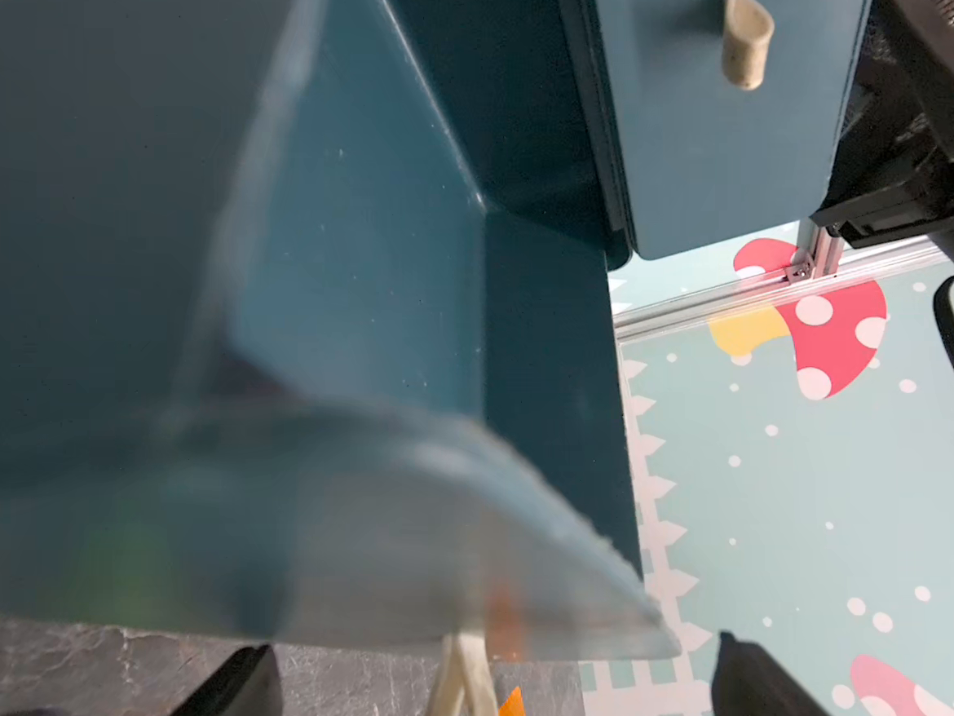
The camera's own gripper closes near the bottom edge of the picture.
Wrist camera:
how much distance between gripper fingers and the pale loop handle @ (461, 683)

0.006 metres

